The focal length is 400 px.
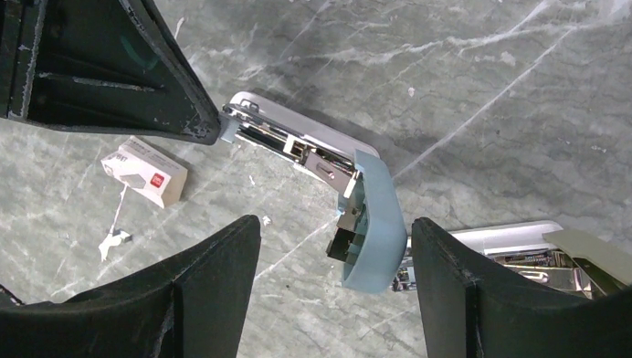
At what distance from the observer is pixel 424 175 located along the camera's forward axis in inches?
9.18

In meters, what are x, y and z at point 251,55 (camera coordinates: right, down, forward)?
(-0.041, -0.080, 0.260)

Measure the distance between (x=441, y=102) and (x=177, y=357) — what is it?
188 millimetres

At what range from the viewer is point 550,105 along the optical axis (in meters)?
0.20

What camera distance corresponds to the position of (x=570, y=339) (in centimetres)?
4.4

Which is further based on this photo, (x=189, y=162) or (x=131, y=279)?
(x=189, y=162)

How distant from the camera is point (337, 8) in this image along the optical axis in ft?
0.77

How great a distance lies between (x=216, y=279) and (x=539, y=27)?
19.7 centimetres

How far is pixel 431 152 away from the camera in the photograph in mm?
229

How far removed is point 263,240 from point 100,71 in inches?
6.14

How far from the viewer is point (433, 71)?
0.720ft

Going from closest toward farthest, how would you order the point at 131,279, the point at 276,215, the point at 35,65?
the point at 131,279 → the point at 35,65 → the point at 276,215

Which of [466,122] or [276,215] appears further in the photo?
[276,215]

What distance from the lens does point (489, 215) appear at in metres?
0.22

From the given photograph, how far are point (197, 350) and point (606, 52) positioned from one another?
22.1 cm

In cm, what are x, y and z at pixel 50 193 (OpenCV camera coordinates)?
(-22.7, 1.2, 35.9)

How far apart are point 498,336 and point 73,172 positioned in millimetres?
364

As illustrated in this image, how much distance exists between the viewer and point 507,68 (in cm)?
20.4

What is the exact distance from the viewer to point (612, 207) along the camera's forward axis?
0.20 metres

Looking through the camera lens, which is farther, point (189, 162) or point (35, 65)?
point (189, 162)

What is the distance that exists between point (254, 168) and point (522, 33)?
0.18 m

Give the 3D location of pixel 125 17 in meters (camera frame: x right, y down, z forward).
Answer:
(-0.072, -0.061, 0.155)

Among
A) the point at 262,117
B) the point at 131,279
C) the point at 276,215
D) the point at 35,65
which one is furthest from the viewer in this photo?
the point at 276,215
